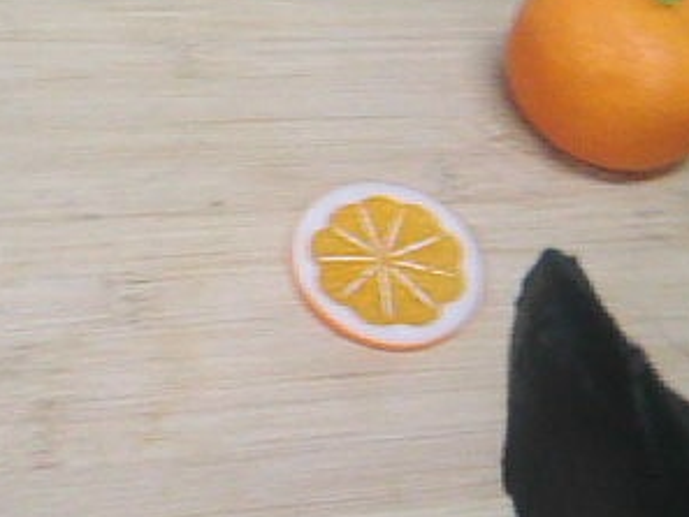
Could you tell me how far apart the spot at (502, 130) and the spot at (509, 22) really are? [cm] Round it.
6 centimeters
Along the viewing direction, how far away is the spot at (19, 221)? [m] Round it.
0.32 meters
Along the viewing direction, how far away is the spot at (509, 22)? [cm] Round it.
42 centimeters
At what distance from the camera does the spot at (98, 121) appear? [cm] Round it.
35 centimeters
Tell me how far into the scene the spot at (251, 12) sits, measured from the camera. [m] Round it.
0.39 meters
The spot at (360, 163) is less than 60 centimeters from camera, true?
Yes
